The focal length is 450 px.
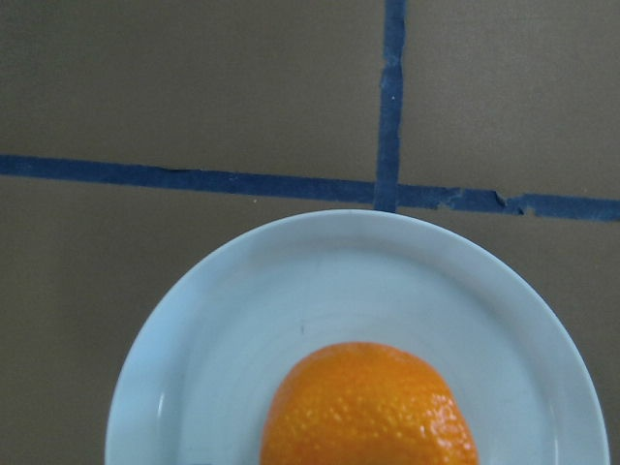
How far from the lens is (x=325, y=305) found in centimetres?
18.7

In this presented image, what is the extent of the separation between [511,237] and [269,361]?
11.5cm

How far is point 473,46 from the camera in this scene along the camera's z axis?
20.1cm

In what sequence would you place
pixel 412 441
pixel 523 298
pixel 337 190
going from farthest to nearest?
pixel 337 190 → pixel 523 298 → pixel 412 441

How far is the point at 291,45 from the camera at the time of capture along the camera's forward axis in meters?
0.206

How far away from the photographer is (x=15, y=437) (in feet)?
0.636

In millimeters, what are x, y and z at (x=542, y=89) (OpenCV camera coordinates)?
(102, -62, 198)

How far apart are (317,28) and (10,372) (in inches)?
8.14

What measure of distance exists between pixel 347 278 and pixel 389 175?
0.049m

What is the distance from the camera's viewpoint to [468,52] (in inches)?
7.92

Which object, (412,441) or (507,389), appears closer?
(412,441)

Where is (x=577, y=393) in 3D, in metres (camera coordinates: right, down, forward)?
(0.101, 0.061, 0.168)

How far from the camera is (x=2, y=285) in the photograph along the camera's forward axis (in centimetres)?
20.1

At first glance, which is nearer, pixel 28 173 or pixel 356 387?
pixel 356 387

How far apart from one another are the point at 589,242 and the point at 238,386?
0.523ft

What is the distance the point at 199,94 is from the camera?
206mm

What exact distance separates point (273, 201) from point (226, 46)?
7.7 cm

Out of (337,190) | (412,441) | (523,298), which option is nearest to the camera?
(412,441)

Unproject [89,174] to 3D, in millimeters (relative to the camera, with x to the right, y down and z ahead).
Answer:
(-101, -26, 205)

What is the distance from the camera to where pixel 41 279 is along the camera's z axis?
0.201 m

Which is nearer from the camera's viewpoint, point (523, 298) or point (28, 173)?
point (523, 298)

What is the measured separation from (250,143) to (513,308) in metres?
0.130

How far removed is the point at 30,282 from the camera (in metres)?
0.201
